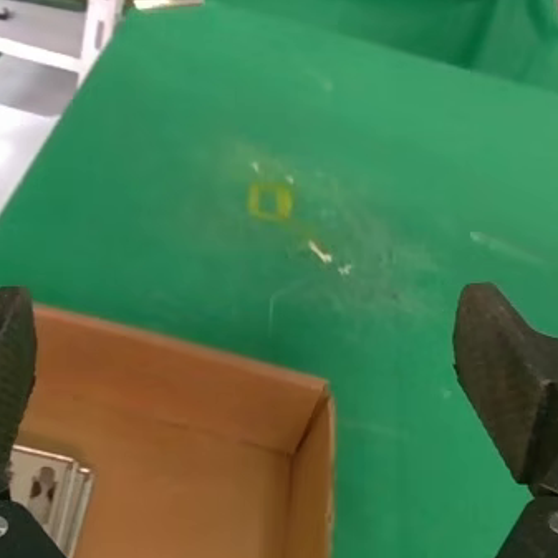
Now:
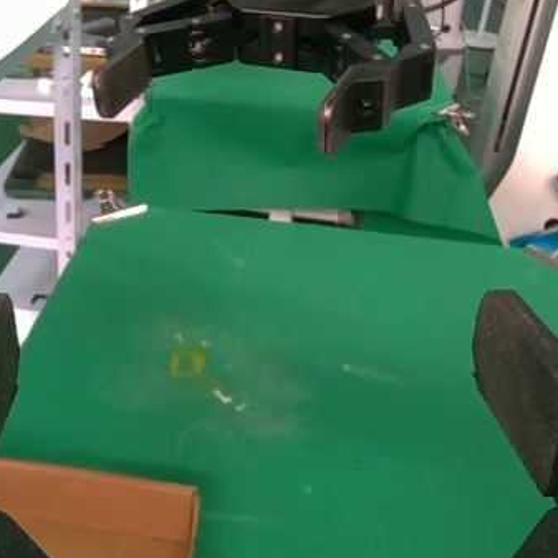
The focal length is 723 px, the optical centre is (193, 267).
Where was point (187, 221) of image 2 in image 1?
[257, 24]
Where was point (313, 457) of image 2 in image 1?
[447, 351]
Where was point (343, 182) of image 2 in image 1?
[408, 22]
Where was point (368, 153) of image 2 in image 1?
out of view
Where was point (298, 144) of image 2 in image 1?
out of view
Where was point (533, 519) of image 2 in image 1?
out of view
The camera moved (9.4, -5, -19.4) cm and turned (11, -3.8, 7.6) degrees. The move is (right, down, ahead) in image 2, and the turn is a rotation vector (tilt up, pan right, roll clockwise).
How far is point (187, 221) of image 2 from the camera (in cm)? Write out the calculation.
Match in image 1: (257, 24)
Lens distortion: small
Without the rotation = (257, 24) rotated by (-11, 3.8, -7.6) degrees = (279, 160)
Shift in x = 279 - 187 = 92 px
Pixels from centre = 279 - 193 = 86 px
Depth = (focal length * move right - pixels from centre * move ahead) / shift = (723 * 9.4 - 86 * (-19.4)) / 92 = (6796.2 - (-1668.4)) / 92 = 8464.6 / 92 = 92.0 cm
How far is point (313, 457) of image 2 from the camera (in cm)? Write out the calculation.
Match in image 1: (447, 351)
Lens distortion: small
Without the rotation = (447, 351) rotated by (-11, 3.8, -7.6) degrees = (532, 460)
Shift in x = 532 - 313 = 219 px
Pixels from centre = 532 - 193 = 339 px
Depth = (focal length * move right - pixels from centre * move ahead) / shift = (723 * 9.4 - 339 * (-19.4)) / 219 = (6796.2 - (-6576.6)) / 219 = 13372.8 / 219 = 61.1 cm
